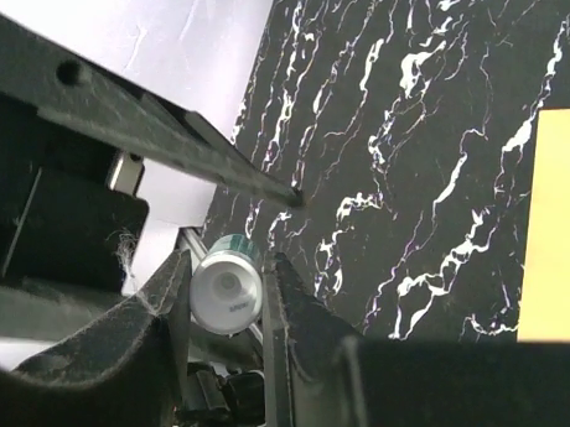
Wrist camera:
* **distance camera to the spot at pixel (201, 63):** 709 millimetres.
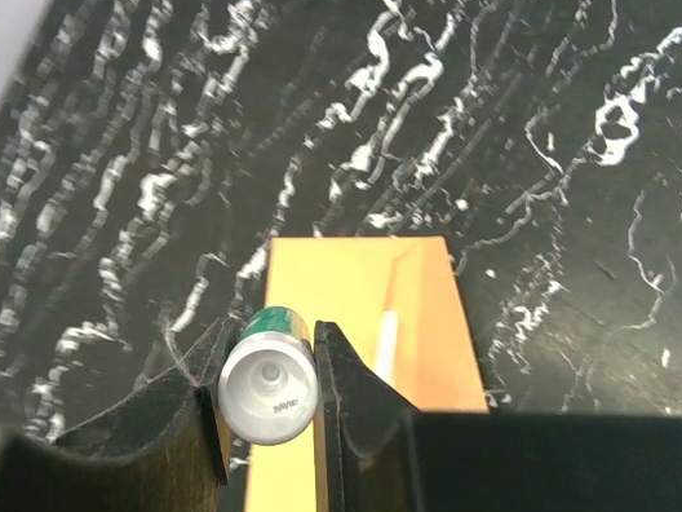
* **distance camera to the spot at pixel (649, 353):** 313 millimetres.
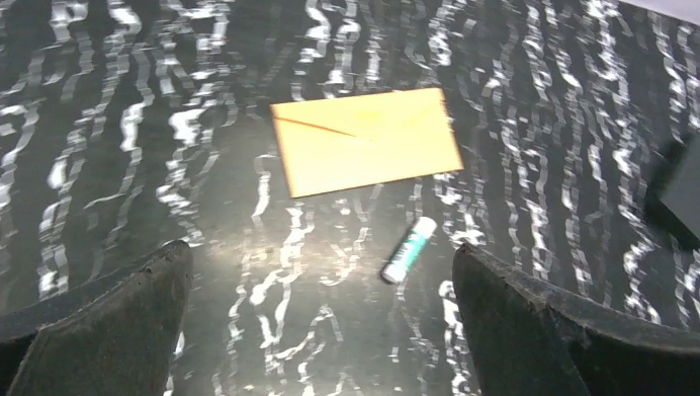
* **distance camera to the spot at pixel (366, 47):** 556 millimetres.
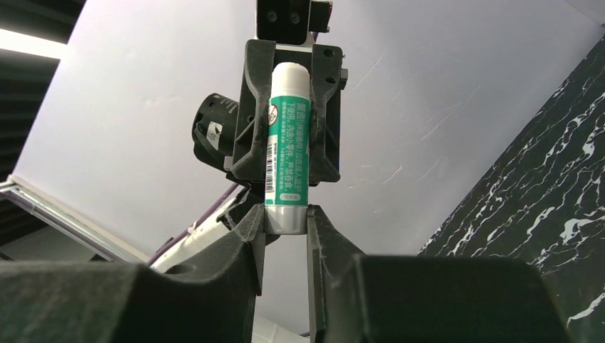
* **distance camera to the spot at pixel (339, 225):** 757 millimetres.
